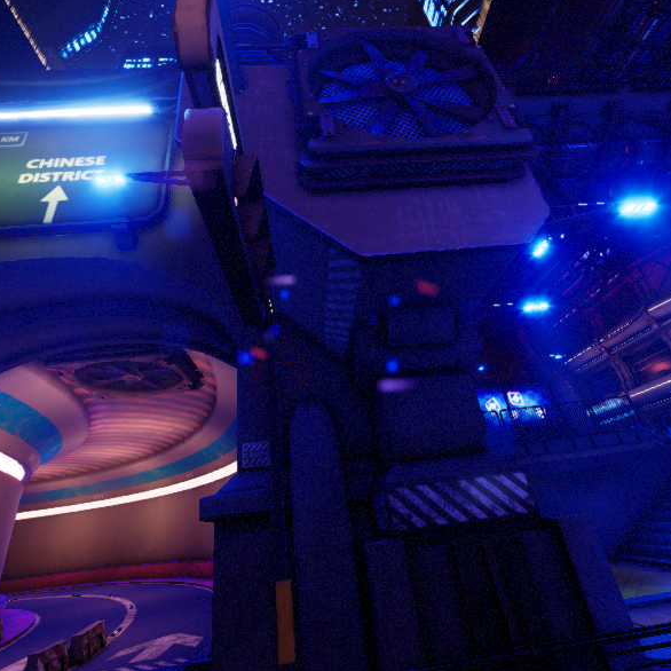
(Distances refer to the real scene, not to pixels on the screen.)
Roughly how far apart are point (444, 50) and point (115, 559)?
53.1m

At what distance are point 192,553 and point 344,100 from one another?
131 feet

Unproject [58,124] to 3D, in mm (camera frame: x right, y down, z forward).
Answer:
(-10953, -8371, 14101)

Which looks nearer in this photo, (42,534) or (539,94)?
(539,94)

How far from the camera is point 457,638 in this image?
593 centimetres

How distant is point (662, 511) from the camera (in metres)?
16.5

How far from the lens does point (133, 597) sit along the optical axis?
26.9m

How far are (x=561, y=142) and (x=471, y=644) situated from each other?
41.1ft

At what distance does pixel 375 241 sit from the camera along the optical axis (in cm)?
656

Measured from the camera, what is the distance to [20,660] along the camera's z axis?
14.2 m

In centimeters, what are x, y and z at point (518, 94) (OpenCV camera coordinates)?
(482, -639, 957)

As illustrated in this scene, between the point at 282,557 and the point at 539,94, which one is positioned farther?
the point at 539,94

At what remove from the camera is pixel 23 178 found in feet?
42.0

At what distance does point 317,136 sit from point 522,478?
7.71 metres

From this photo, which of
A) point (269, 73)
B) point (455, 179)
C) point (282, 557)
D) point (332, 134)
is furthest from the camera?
point (269, 73)

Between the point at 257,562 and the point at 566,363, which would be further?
the point at 566,363

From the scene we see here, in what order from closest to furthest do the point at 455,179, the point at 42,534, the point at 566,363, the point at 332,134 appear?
1. the point at 332,134
2. the point at 455,179
3. the point at 566,363
4. the point at 42,534

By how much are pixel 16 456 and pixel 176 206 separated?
1860 cm

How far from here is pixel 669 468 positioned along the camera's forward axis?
1846 cm

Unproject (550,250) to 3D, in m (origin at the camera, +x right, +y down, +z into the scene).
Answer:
(12.01, -4.81, 20.58)

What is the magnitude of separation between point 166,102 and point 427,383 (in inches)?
689

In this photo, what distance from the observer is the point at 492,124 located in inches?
262

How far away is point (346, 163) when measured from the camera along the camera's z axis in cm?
636
